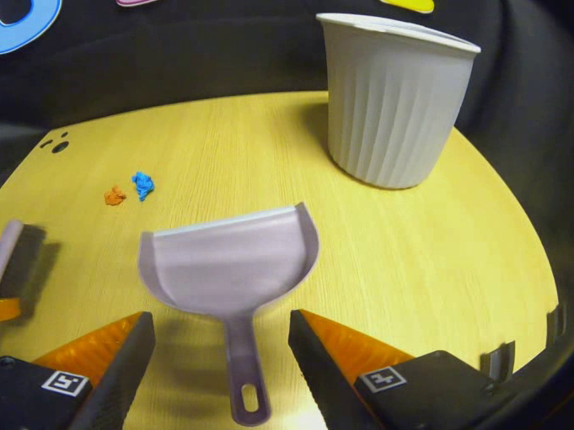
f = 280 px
Prompt: Distance from camera to the point at x=111, y=52: does it exceed 80 cm? Yes or no?
Response: no

Prompt: distance the point at x=171, y=181 and the white ribbed garbage bin at x=394, y=101
Give it in centimetres. Answer in a sentence.
Response: I'd say 34.5 cm.

Prompt: Who is nearer to the camera, the scraps at x=143, y=187 or the desktop at x=437, y=271? Answer in a sentence.
Response: It looks like the desktop is nearer.

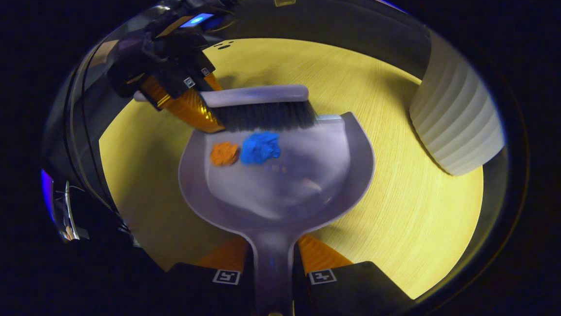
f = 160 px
Prompt: Distance from camera to the blue scrap at x=260, y=147: does it exceed 10 cm? Yes or no?
Response: yes

Prompt: distance the blue scrap at x=260, y=147 and the orange scrap at x=223, y=153
Give it in centimetres. Answer in a sentence.
Response: I'd say 4.5 cm.

Prompt: Who is nearer to the camera, the point at x=266, y=141 or the point at x=329, y=88? Answer in a sentence.
Response: It looks like the point at x=266, y=141 is nearer.

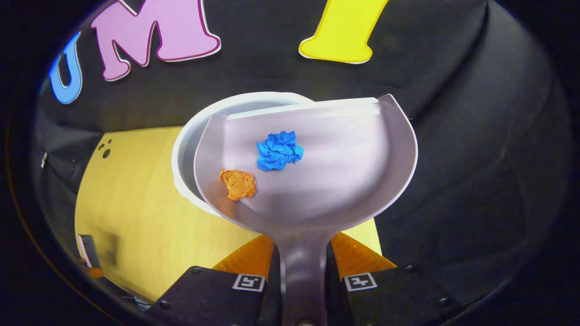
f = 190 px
Prompt: Distance from camera to the pale lilac plastic dustpan at x=330, y=170: does it exceed 10 cm? Yes or no?
Response: yes

Prompt: distance the pale lilac plastic dustpan at x=330, y=170 and the point at x=257, y=48
Give it in centimetres. Answer in a sentence.
Response: I'd say 25.1 cm.

Prompt: Who is nearer to the camera, the point at x=169, y=134 or the point at x=366, y=242? Answer in a sentence.
Response: It looks like the point at x=366, y=242 is nearer.

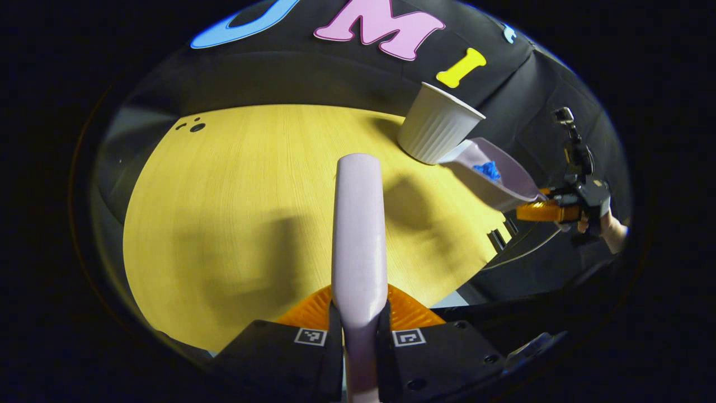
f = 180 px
Prompt: Distance from camera to the broom at x=358, y=223: does it exceed 30 cm? Yes or no?
Response: no

Prompt: distance the broom at x=358, y=223 and the point at x=359, y=303
Give it in centimetres. Answer in a sentence.
Response: I'd say 5.9 cm.

Prompt: Who is nearer to the camera, the point at x=343, y=222 or the point at x=234, y=100? Answer in a sentence.
Response: It looks like the point at x=343, y=222 is nearer.

